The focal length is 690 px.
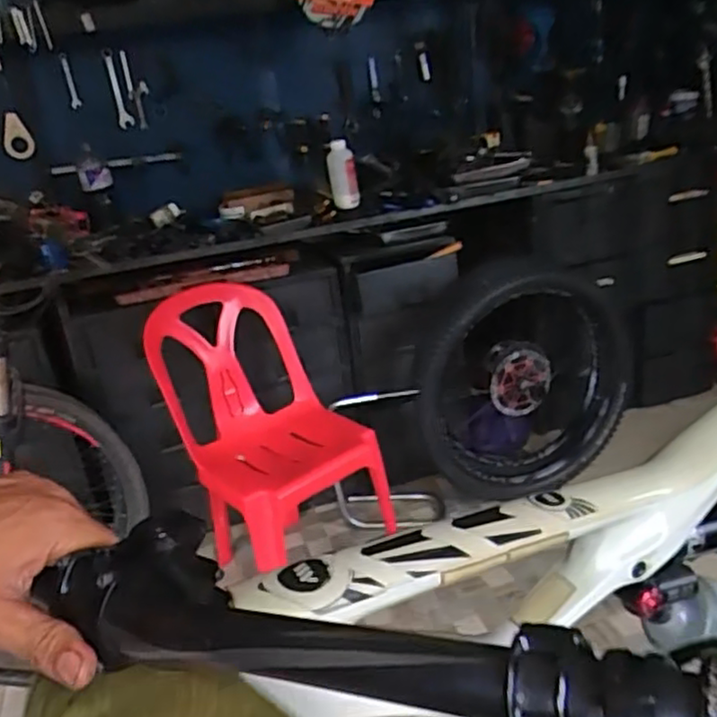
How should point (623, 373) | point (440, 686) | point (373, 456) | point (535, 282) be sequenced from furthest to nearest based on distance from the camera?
point (623, 373) → point (535, 282) → point (373, 456) → point (440, 686)

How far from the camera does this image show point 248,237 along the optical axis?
1.86 m

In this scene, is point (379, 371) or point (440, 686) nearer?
point (440, 686)

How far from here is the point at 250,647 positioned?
0.25 metres

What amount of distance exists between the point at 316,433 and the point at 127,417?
53.8 cm

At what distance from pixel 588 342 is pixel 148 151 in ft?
4.54

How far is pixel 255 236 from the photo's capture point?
1866 mm

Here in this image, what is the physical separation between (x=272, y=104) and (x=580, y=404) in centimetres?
139.2

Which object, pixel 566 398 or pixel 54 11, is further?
pixel 566 398

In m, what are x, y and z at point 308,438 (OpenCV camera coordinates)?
(-0.127, 0.202, 1.755)

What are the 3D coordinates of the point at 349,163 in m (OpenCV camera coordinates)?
(-0.026, -0.533, 1.883)

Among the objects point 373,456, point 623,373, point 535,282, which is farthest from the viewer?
point 623,373

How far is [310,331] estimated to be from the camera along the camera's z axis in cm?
202.5

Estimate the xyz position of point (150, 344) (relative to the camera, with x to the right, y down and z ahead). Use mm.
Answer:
(-544, -36, 1804)

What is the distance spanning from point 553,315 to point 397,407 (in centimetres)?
51.0

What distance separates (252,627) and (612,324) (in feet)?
6.07

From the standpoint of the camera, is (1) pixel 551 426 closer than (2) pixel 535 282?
No

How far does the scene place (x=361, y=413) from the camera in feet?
6.74

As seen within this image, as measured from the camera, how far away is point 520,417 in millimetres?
2049

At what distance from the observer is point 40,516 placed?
34.8cm

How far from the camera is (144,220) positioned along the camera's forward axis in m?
1.94

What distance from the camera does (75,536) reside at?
353 millimetres

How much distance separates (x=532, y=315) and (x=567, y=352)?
0.17 meters
